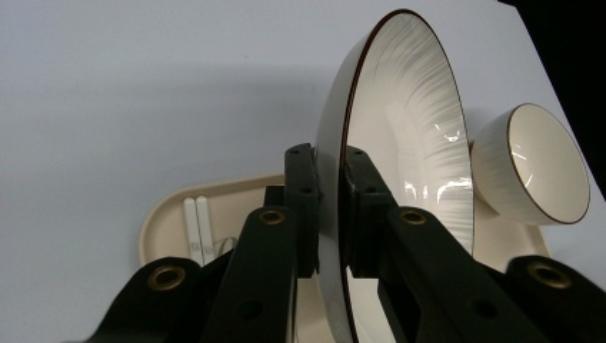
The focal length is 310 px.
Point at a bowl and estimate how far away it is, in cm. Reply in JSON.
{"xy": [512, 170], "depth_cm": 25.9}
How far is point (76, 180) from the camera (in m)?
0.183
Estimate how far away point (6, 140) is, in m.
0.175
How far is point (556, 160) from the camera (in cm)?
31.6
